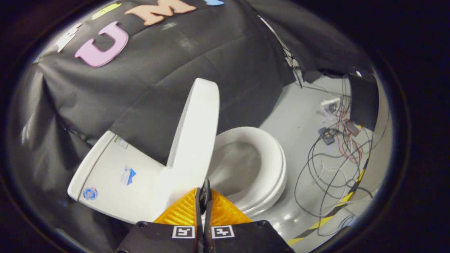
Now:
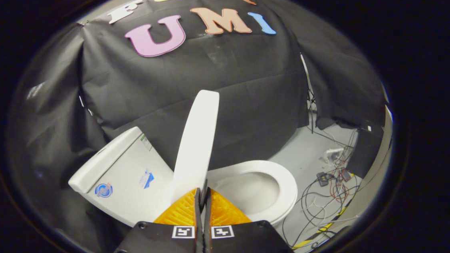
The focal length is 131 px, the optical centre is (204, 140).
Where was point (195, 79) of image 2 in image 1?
[151, 68]
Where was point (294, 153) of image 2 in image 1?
[287, 115]
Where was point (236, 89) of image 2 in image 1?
[196, 63]
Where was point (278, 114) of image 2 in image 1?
[255, 77]
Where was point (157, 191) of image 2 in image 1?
[142, 184]
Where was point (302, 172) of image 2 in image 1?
[301, 131]
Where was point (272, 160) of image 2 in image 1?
[265, 124]
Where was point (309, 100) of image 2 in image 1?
[288, 57]
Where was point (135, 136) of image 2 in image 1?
[108, 139]
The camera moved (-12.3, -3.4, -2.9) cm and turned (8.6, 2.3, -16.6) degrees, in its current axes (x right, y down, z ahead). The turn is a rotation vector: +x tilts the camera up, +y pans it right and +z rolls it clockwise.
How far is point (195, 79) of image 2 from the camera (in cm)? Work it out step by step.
Match in image 1: (151, 68)
Lens distortion: too large to triangulate
Estimated depth ≈ 58.5 cm
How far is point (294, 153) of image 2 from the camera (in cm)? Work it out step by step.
Match in image 1: (287, 115)
Lens distortion: too large to triangulate
Estimated depth ≈ 87.1 cm
